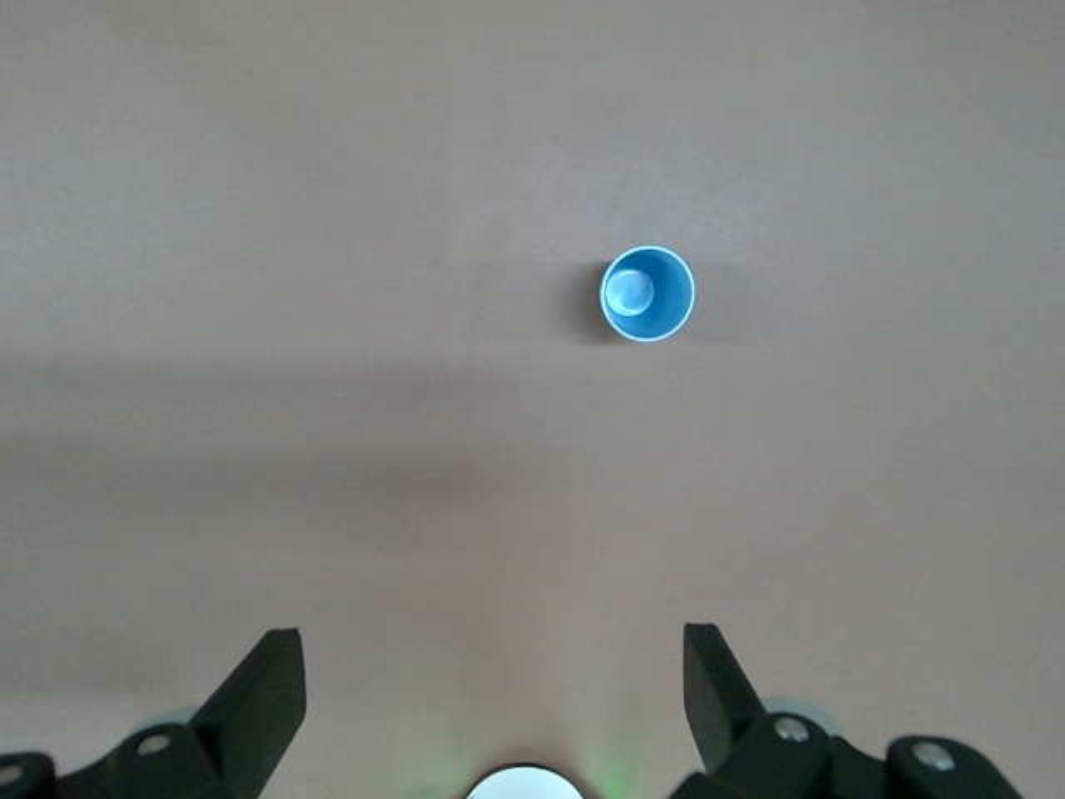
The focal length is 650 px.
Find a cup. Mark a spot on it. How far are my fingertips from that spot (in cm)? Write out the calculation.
Where the fingertips would meet: pixel (494, 636), depth ≈ 16.4 cm
Cup: pixel (649, 283), depth ≈ 63.1 cm
Ahead = object depth - fingertip depth = 63.1 - 16.4 = 46.7 cm
Right of the fingertips ≈ 12.1 cm
Down from the fingertips ≈ -17.6 cm
Straight-line distance = √(ahead² + right² + down²) = √(46.7² + 12.1² + (-17.6)²) = 51.4 cm
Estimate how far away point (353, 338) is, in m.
0.650
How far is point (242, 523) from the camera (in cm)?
69.0
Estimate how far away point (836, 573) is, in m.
0.695
